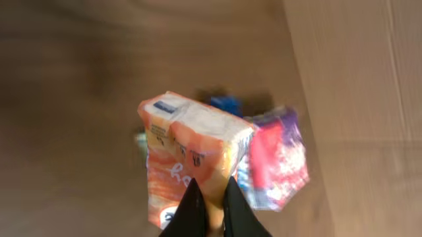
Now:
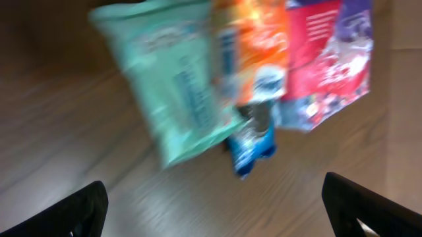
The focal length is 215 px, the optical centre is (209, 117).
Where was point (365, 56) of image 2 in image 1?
[301, 154]
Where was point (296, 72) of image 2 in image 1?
[262, 167]
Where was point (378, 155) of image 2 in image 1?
[328, 229]
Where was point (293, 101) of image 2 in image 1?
[261, 187]
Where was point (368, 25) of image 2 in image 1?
[298, 134]
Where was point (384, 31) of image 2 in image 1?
[308, 131]
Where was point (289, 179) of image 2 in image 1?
out of view
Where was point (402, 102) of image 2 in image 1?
[333, 181]
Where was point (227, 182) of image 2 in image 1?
out of view
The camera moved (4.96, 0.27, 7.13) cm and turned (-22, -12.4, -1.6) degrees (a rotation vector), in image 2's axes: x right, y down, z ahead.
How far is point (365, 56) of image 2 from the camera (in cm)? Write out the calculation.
Same point in image 1: (301, 154)
Lens distortion: small
Without the rotation = (301, 154) rotated by (22, 12.4, 1.6) degrees = (364, 73)
Parallax in y = 73 - 56 = 17 px
Pixels from centre = 73 - 117 = -44 px
Depth = (focal length × move down - pixels from centre × move ahead) / parallax = (215 × 0.27 - (-44) × 7.13) / 17 = (58.05 - (-313.72)) / 17 = 371.77 / 17 = 21.9 cm
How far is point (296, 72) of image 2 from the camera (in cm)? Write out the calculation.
Same point in image 1: (262, 167)
Lens distortion: small
Without the rotation = (262, 167) rotated by (22, 12.4, 1.6) degrees = (314, 86)
Parallax in x = 314 - 296 = 18 px
Pixels from centre = 314 - 209 = 105 px
Depth = (focal length × move right - pixels from centre × move ahead) / parallax = (215 × 4.96 - 105 × 7.13) / 18 = (1066.4 - 748.65) / 18 = 317.75 / 18 = 17.7 cm
